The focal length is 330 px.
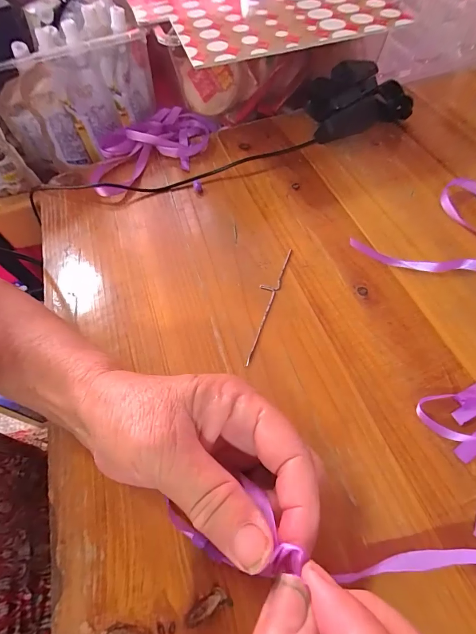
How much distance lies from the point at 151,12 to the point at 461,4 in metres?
0.687

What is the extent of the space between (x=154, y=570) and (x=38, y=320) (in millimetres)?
176

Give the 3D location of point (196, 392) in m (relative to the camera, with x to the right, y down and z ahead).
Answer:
(-0.018, 0.035, 0.149)

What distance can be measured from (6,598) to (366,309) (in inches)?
12.58

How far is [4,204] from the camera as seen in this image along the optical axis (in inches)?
17.86

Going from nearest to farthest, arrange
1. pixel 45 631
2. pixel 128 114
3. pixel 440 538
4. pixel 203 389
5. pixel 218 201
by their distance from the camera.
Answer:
pixel 203 389 < pixel 440 538 < pixel 45 631 < pixel 218 201 < pixel 128 114

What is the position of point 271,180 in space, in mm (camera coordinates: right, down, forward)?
(38, -153, 374)

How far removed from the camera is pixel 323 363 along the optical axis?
24.7cm

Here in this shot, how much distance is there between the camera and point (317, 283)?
0.287m

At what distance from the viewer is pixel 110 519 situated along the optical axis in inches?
8.26

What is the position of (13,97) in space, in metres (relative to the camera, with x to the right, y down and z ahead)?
(-0.249, -0.244, 0.392)

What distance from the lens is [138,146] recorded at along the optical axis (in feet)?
1.363

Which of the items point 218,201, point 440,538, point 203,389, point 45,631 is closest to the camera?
point 203,389

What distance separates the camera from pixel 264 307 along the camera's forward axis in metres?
0.278

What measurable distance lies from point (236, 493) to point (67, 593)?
0.499 ft

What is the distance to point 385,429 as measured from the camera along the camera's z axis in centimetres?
21.6

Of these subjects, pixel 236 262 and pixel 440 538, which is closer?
pixel 440 538

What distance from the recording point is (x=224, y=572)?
0.184 meters

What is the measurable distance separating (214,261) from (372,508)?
232 mm

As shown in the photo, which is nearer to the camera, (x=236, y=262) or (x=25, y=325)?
(x=25, y=325)

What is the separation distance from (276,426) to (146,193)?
0.316m

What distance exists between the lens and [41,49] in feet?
1.233

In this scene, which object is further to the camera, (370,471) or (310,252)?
(310,252)
